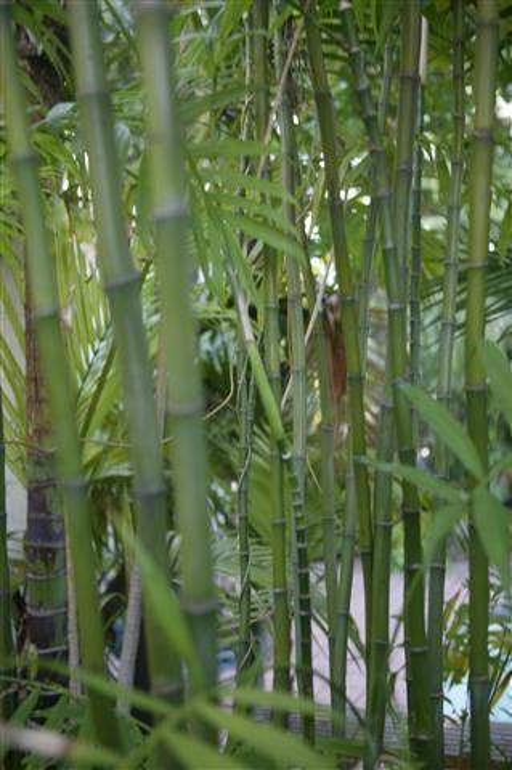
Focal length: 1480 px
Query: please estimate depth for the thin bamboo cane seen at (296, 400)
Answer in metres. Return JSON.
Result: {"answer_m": 2.66}
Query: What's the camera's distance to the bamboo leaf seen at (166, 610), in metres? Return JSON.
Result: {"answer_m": 1.78}
